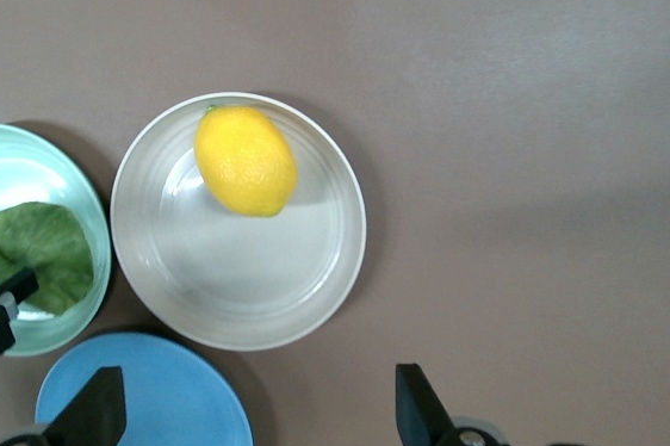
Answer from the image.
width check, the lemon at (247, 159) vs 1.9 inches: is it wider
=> Yes
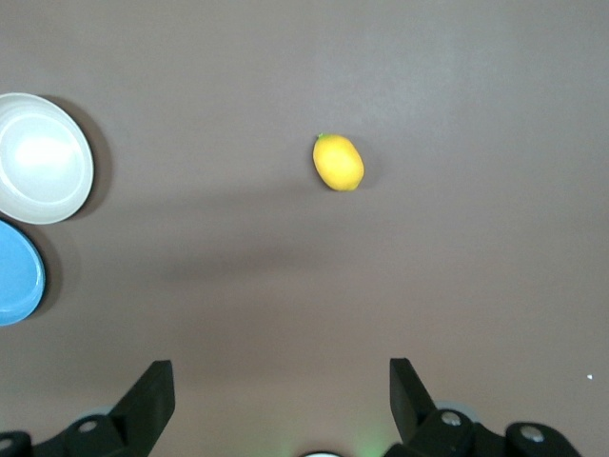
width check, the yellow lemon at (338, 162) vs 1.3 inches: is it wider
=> Yes
